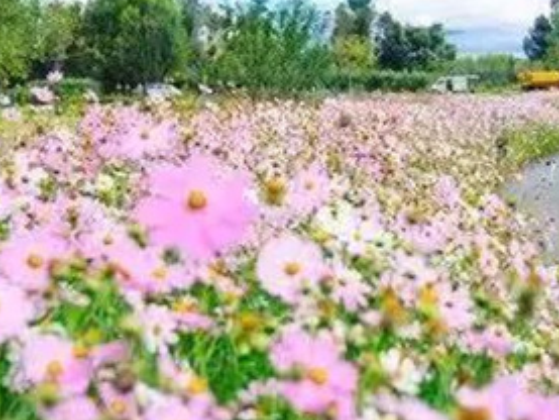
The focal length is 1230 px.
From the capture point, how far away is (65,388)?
1880mm

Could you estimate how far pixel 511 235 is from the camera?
677 centimetres

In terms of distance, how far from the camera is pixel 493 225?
5.97 meters

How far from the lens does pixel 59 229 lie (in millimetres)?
2887

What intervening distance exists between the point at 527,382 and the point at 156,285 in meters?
1.54

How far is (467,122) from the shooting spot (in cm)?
2390

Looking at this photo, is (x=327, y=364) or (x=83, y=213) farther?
(x=83, y=213)

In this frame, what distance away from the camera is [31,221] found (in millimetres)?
3509

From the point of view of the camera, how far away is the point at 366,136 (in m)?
10.2

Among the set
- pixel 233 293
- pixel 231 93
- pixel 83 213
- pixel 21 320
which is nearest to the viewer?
pixel 21 320

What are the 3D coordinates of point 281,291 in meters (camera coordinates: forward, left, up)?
(2.33, 0.00, -0.15)

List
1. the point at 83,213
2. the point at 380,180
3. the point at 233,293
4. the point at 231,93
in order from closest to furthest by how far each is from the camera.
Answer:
the point at 233,293, the point at 83,213, the point at 380,180, the point at 231,93

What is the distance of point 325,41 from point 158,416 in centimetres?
2633

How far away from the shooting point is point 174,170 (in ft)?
7.15

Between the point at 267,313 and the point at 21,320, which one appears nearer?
the point at 21,320

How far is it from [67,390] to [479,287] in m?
2.16

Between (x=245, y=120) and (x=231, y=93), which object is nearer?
(x=245, y=120)

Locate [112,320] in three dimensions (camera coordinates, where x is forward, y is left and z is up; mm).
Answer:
(2867, 391, -256)

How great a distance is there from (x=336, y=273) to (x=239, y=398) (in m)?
0.44

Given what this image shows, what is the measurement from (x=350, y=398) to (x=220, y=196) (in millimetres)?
415

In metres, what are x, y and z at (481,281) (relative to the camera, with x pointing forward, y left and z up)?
(4.13, -0.68, -0.24)

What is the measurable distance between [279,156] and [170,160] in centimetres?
162

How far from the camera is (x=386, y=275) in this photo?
9.93 ft
